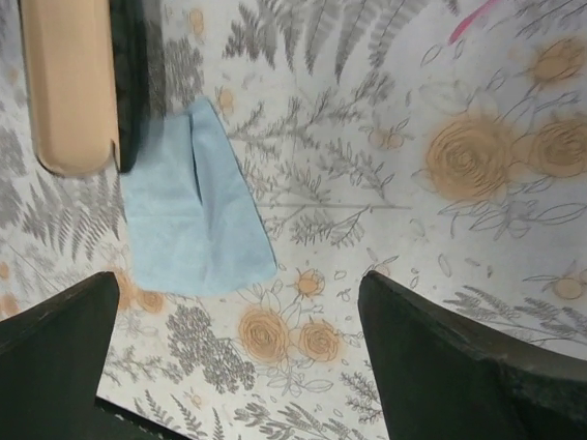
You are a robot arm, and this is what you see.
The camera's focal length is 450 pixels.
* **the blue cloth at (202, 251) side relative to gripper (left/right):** left
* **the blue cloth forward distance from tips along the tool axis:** 11.5 cm
